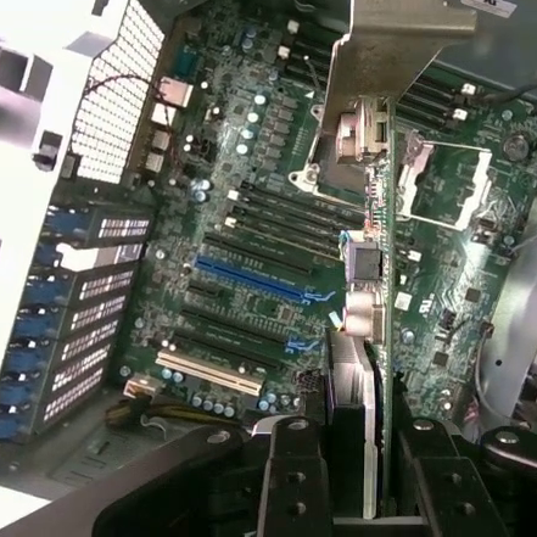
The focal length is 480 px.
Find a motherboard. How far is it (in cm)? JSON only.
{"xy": [236, 305], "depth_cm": 38.8}
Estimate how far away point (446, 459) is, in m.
0.091
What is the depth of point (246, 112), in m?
0.380
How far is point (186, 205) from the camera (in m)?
0.383
